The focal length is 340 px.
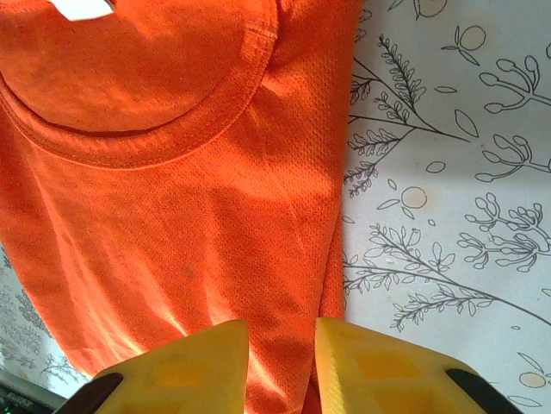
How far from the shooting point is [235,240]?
14.7 cm

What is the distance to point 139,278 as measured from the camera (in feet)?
0.58

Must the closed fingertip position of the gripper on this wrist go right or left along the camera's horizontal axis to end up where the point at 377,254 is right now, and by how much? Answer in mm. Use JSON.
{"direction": "right", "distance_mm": 41}

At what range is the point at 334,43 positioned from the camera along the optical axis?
10.7 centimetres

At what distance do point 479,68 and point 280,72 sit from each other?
0.208 ft

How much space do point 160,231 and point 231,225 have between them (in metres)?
0.04

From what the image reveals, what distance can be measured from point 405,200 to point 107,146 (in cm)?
13.3

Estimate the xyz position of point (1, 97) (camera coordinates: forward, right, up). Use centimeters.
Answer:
(17.4, -14.5, 5.7)

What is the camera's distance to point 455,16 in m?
0.10

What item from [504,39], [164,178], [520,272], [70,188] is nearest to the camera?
[504,39]

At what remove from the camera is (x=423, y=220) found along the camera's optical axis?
128 millimetres

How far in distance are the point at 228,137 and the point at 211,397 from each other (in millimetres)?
96

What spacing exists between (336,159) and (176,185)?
0.07 m

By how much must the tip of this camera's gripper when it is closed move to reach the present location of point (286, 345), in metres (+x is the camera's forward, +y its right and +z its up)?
(0.063, 0.003, -0.029)

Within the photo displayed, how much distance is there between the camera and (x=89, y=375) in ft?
0.83

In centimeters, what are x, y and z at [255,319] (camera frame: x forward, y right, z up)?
(15.5, -1.1, -5.2)

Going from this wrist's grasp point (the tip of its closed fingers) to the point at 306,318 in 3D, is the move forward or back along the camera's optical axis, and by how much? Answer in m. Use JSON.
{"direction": "forward", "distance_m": 0.058}

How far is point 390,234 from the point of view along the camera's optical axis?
13.6cm

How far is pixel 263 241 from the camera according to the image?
0.469 feet

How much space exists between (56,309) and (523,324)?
276 mm

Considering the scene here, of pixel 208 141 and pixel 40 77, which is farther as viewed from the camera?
pixel 40 77

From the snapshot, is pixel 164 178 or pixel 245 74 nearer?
pixel 245 74

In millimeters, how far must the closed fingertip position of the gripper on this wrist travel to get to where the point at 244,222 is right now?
60

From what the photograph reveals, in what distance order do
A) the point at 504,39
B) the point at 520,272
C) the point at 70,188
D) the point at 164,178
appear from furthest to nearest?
the point at 70,188, the point at 164,178, the point at 520,272, the point at 504,39

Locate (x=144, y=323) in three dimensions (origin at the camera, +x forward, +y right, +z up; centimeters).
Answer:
(18.9, -7.6, -6.6)

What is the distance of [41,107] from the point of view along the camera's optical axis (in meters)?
0.16

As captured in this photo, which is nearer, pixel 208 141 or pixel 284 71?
pixel 284 71
